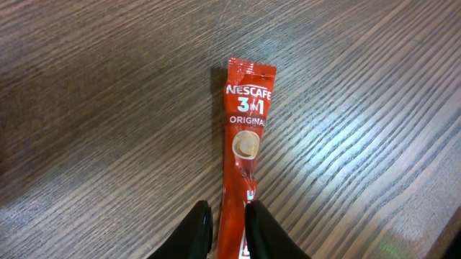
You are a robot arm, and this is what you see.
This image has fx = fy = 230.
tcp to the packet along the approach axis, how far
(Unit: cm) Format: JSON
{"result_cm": 6.3}
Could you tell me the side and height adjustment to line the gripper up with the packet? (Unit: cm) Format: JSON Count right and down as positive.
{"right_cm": 1.1, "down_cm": -3.5}
